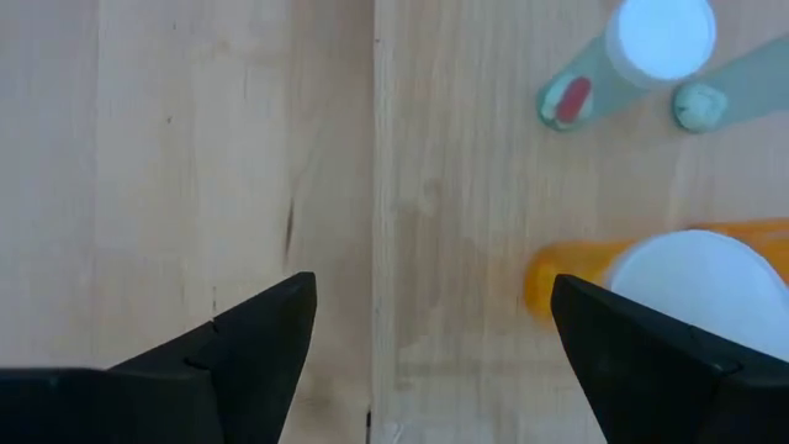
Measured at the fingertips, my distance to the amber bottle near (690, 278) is 2.5 in.
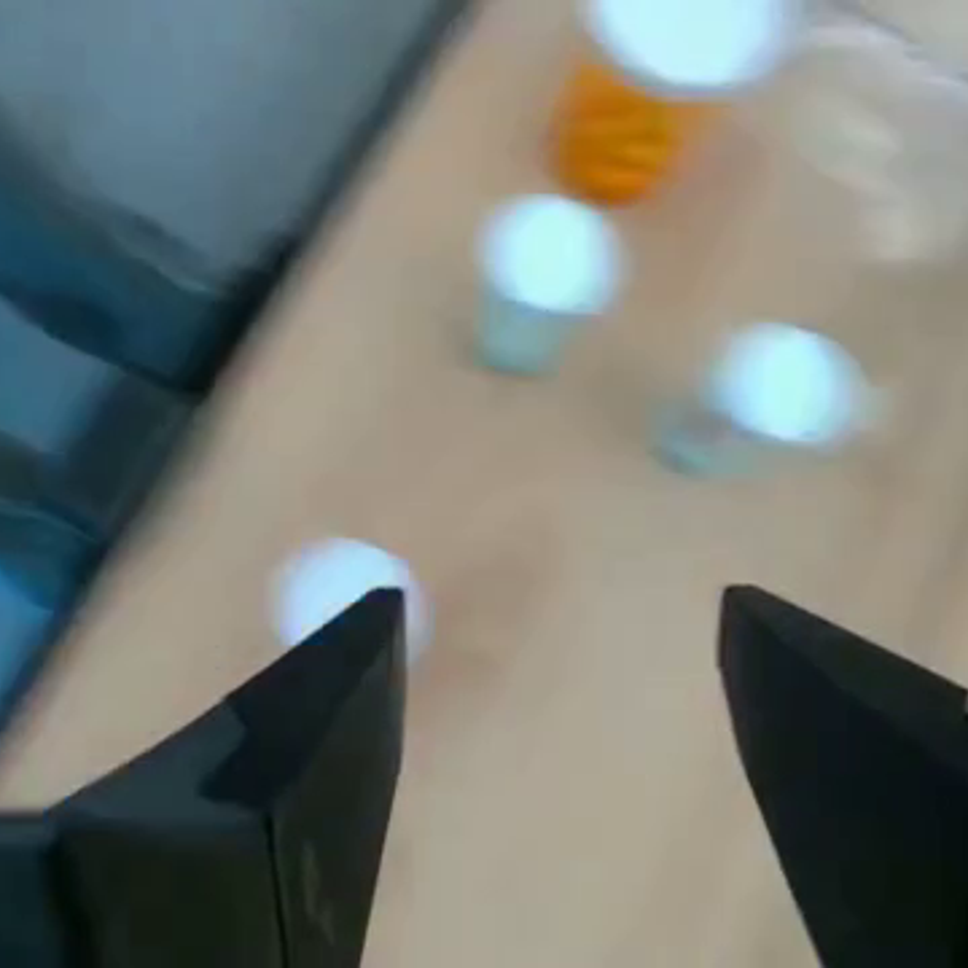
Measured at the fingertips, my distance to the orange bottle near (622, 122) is 6.2 in.
